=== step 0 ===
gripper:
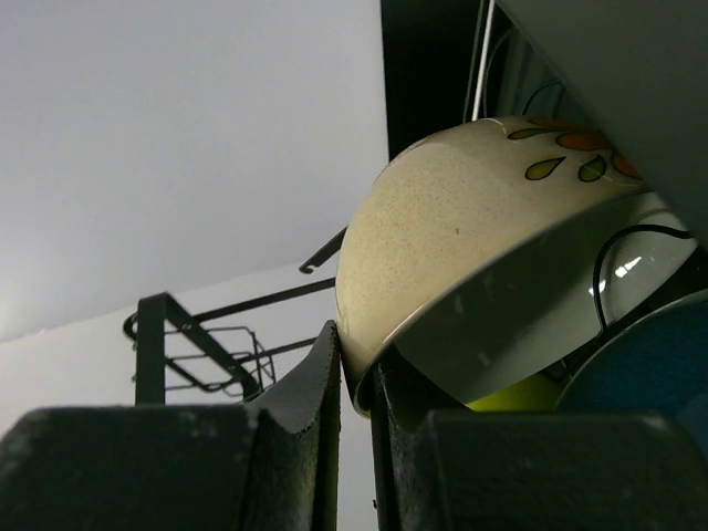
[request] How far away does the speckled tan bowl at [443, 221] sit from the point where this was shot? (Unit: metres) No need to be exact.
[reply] around 0.11 m
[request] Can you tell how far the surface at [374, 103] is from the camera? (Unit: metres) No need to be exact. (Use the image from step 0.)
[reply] around 0.65 m
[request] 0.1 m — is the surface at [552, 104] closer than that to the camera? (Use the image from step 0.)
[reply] no
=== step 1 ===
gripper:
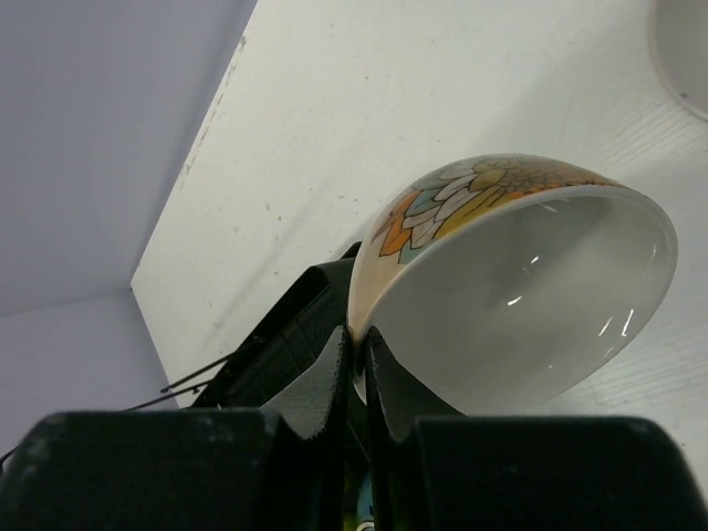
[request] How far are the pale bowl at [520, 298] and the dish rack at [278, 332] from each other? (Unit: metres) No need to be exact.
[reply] around 0.33 m
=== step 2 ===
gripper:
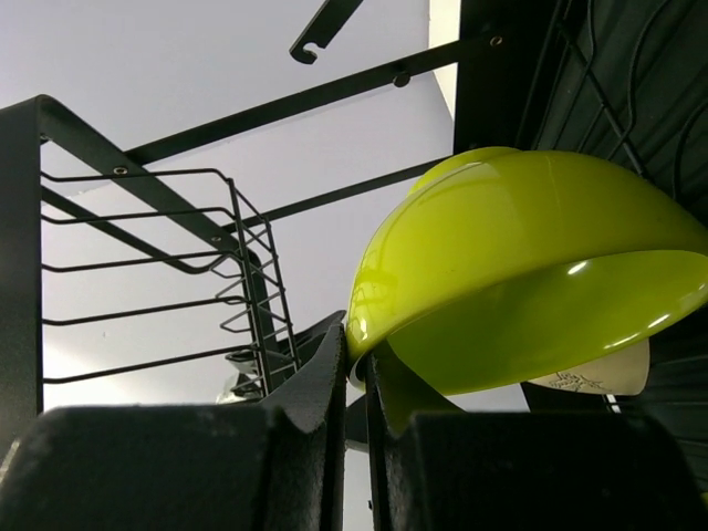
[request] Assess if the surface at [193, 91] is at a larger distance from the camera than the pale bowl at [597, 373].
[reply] yes
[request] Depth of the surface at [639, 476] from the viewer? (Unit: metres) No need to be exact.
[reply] around 0.03 m
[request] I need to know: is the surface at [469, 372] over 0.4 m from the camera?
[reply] no
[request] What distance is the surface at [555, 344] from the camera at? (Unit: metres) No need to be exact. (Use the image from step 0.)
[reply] around 0.18 m
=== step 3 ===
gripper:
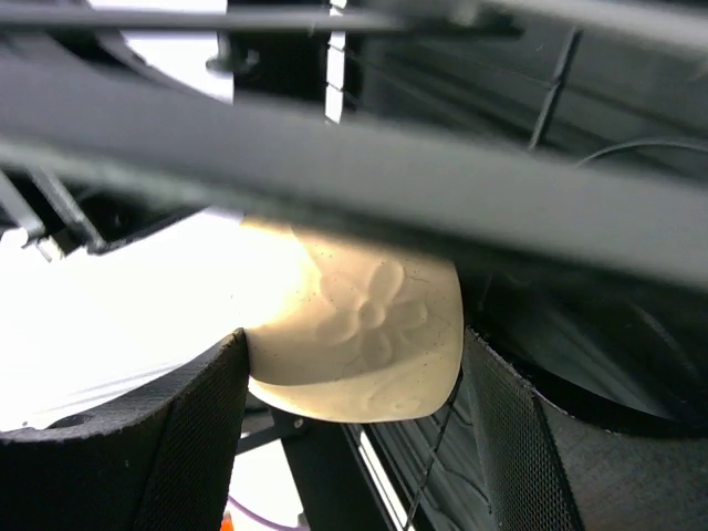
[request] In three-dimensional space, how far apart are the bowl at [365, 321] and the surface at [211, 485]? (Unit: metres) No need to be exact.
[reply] around 0.06 m
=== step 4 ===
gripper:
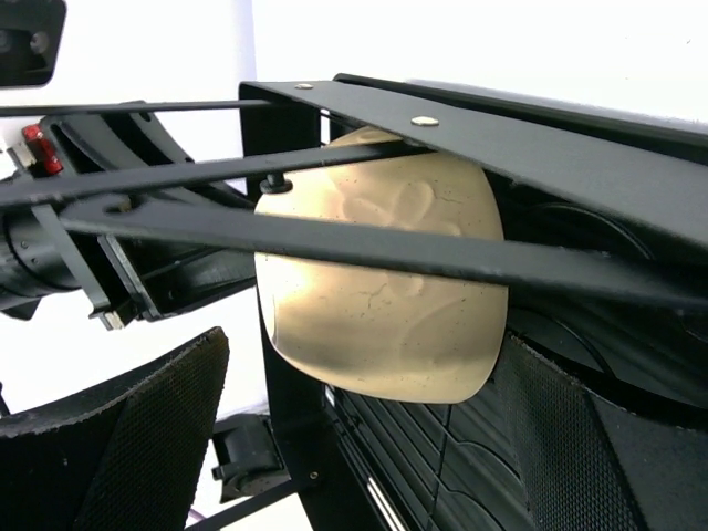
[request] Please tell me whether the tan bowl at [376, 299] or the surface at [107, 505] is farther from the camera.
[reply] the tan bowl at [376, 299]
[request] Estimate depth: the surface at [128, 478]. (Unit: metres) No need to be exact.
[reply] around 0.09 m
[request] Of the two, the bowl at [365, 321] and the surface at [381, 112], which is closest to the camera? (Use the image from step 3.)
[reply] the bowl at [365, 321]
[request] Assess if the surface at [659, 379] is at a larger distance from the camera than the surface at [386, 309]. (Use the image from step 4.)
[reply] yes
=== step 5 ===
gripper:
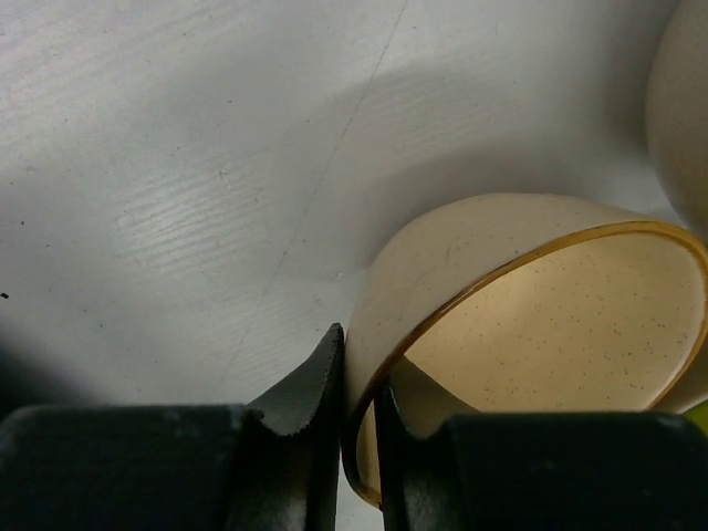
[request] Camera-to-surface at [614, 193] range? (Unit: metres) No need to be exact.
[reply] around 0.16 m
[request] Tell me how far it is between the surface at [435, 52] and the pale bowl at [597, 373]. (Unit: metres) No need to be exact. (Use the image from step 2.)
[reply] around 0.17 m
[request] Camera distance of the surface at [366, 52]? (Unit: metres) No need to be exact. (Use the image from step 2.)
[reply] around 0.67 m
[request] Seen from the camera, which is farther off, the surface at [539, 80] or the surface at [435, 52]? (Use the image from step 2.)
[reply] the surface at [539, 80]
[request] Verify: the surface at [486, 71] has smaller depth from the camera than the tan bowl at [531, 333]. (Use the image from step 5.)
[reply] yes
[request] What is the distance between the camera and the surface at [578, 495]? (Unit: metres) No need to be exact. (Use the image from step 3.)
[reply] around 0.07 m
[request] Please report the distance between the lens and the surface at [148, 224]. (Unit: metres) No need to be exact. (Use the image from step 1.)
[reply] around 0.80 m
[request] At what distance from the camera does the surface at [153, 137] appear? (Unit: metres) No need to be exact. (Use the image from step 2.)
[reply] around 0.72 m
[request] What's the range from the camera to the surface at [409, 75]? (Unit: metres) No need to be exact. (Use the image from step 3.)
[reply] around 0.20 m
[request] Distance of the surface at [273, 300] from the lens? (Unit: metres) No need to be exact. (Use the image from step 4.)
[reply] around 0.12 m
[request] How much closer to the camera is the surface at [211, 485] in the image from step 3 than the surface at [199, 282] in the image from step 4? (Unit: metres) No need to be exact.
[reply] 0.11 m
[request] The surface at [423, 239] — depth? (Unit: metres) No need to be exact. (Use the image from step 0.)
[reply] around 0.11 m
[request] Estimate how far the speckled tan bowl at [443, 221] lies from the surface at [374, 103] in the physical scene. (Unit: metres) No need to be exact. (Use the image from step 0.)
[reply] around 0.59 m
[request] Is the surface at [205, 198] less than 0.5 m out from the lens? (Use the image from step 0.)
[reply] no
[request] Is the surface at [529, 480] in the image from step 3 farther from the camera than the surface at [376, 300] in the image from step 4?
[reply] no
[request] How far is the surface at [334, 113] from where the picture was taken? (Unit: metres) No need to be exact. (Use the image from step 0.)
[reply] around 0.65 m
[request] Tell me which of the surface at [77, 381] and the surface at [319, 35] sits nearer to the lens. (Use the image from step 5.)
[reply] the surface at [319, 35]
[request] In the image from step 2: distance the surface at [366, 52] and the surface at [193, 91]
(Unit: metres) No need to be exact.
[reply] around 0.27 m
